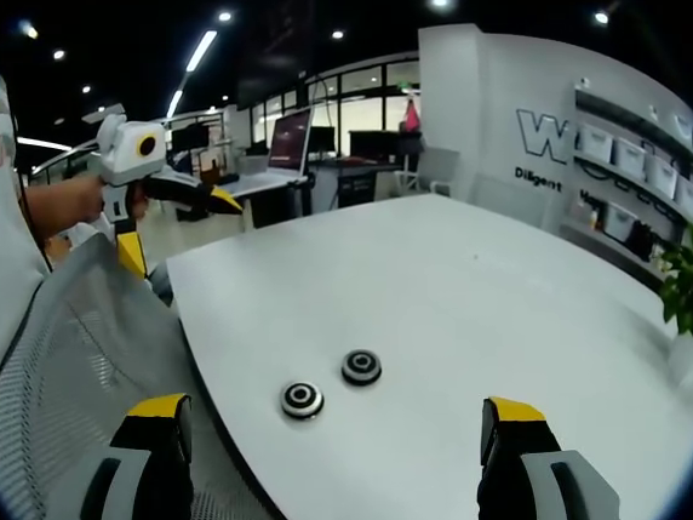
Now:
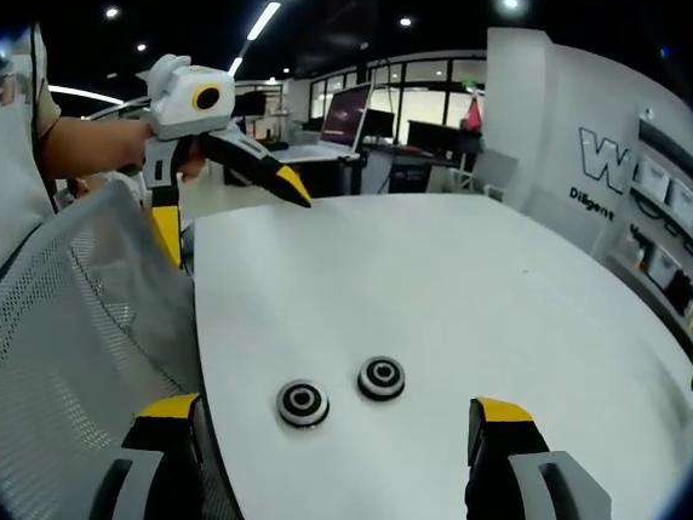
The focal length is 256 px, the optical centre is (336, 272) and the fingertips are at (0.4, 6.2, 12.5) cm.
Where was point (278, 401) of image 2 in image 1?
[280, 399]
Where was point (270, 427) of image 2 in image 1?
[276, 421]
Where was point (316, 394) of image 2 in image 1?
[311, 389]
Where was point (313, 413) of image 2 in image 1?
[311, 405]
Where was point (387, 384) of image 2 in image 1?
[366, 371]
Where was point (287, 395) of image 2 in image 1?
[288, 393]
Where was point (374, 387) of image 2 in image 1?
[356, 374]
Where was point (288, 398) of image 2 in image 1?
[289, 395]
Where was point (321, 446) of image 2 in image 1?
[322, 432]
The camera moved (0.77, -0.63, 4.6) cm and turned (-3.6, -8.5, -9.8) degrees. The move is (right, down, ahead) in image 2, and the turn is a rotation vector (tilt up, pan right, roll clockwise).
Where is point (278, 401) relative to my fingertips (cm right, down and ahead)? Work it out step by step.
Same point in image 1: (280, 399)
Lens distortion: large, but it mostly cancels out here
Without the rotation = (280, 399) rotated by (3.6, 8.5, 9.8) degrees = (301, 369)
Shift in y = 369 - 401 = -32 px
Pixels from centre = 369 - 272 = 97 px
Depth = (focal length * move down - pixels from centre * move ahead) / shift = (256 * (-0.63) - 97 * 4.6) / (-32) = (-161.28 - 446.2) / (-32) = -607.48 / (-32) = 19.0 cm
Right of the camera ≈ -4.9 cm
Down from the camera ≈ 10.8 cm
From the fingertips = (right, down, depth) - fingertips = (-4.9, 10.8, 19.0) - (0.4, 6.2, 12.5) = (-5.3, 4.6, 6.5) cm
If I closed now, would that point be between the fingertips? no
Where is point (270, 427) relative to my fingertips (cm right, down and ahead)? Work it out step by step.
Same point in image 1: (276, 421)
Lens distortion: large, but it mostly cancels out here
Without the rotation = (276, 421) rotated by (3.6, 8.5, 9.8) degrees = (295, 388)
Shift in y = 388 - 427 = -39 px
Pixels from centre = 388 - 272 = 116 px
Depth = (focal length * move down - pixels from centre * move ahead) / shift = (256 * (-0.63) - 116 * 4.6) / (-39) = (-161.28 - 533.6) / (-39) = -694.88 / (-39) = 17.8 cm
Right of the camera ≈ -5.4 cm
Down from the camera ≈ 12.7 cm
From the fingertips = (right, down, depth) - fingertips = (-5.4, 12.7, 17.8) - (0.4, 6.2, 12.5) = (-5.8, 6.5, 5.3) cm
If I closed now, would that point be between the fingertips? no
